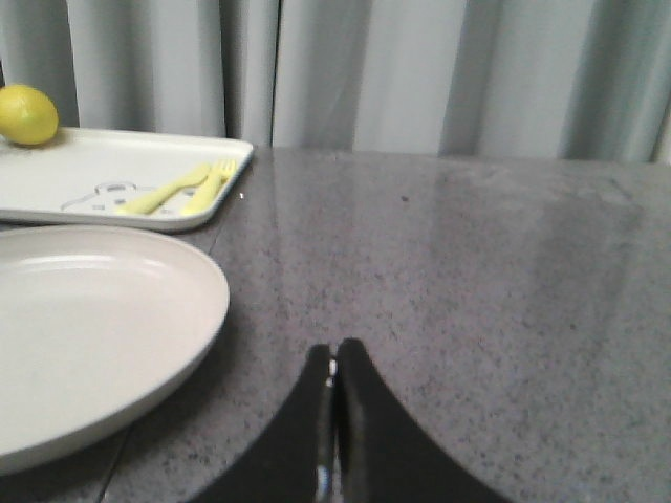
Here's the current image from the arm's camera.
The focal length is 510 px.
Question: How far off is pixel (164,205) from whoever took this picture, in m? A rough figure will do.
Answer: 0.45 m

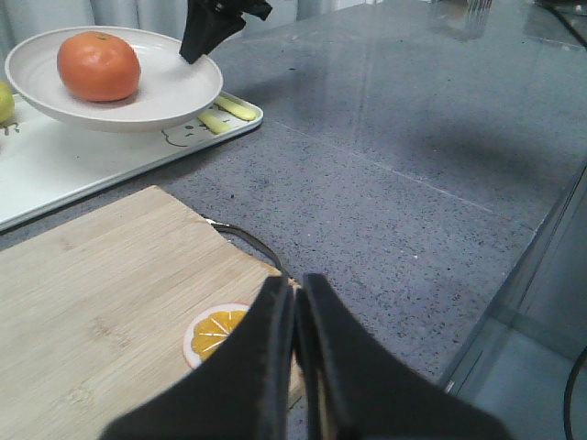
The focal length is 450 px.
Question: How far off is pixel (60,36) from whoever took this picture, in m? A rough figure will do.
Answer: 0.48 m

